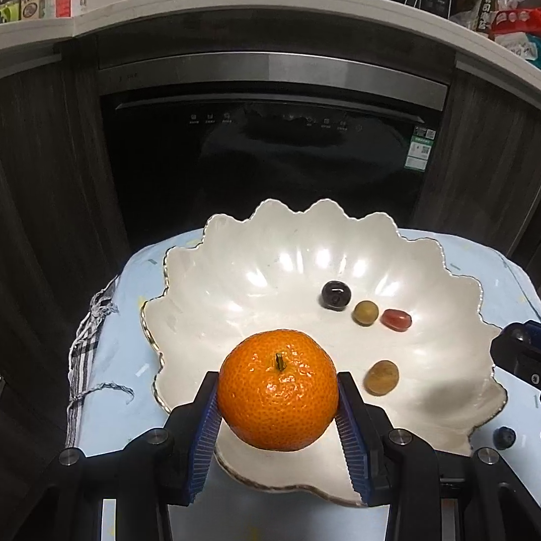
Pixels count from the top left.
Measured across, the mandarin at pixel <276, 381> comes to 41 millimetres.
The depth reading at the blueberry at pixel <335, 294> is 277 millimetres.
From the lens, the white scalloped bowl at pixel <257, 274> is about 293 millimetres away.
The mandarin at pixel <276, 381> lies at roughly 94 millimetres from the camera.
